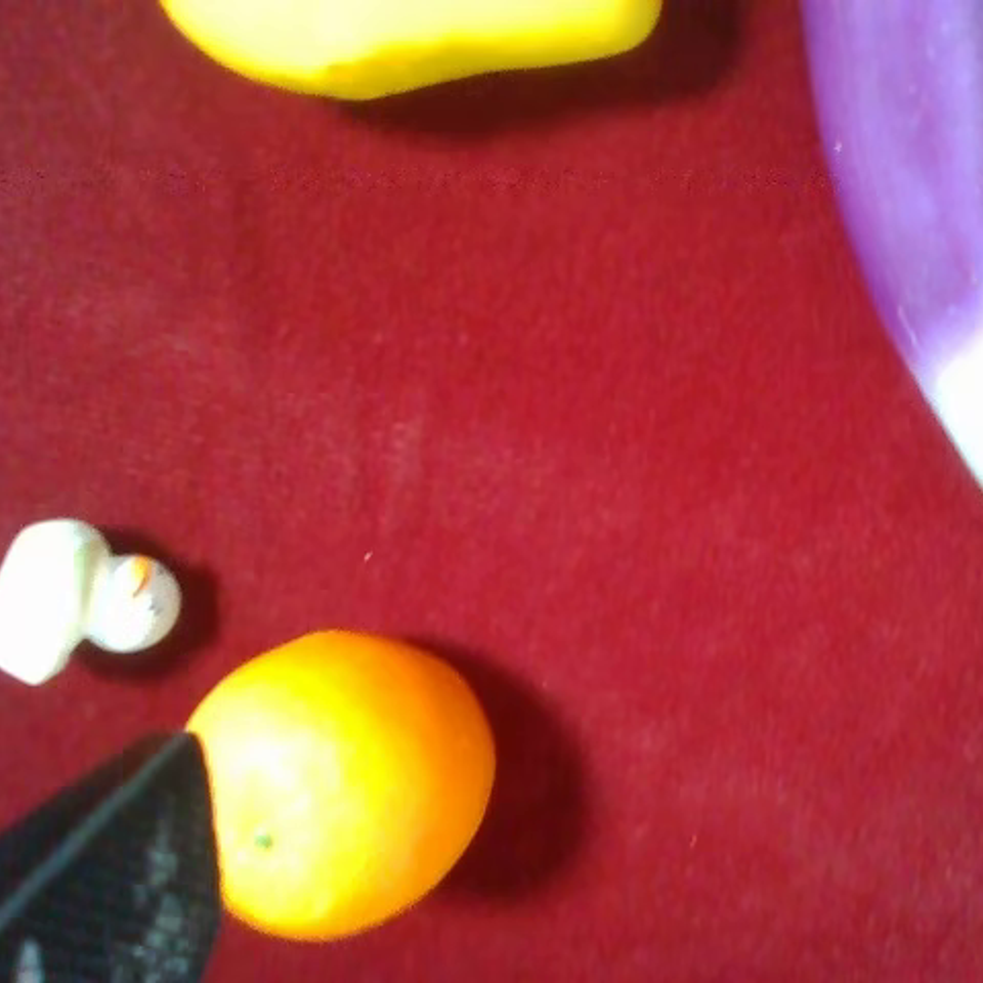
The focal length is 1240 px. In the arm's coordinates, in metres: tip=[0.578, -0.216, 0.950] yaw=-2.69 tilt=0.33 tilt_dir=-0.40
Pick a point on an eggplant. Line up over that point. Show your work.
Eggplant: pixel (922, 82)
Where the gripper would land: (813, 493)
Error right in the image ≈ 0.022 m
Error up in the image ≈ 0.093 m
Image right, in the arm's axes = (cos(yaw), sin(yaw)) = (cos(-2.69), sin(-2.69)) = (-0.900, -0.436)
Image up, in the arm's axes = (-sin(yaw), cos(yaw)) = (0.436, -0.900)
Move = error right · image right + error up · image up = 0.022 · (-0.900, -0.436) + 0.093 · (0.436, -0.900) = (0.021, -0.093) m
Goal = tip + move = (0.578, -0.216) + (0.021, -0.093) = (0.599, -0.309) m
Distance to move = √(0.021² + (-0.093)²) = 0.095 m
Already lined up (within 0.02 m)? 0.095 ≥ 0.02, so no
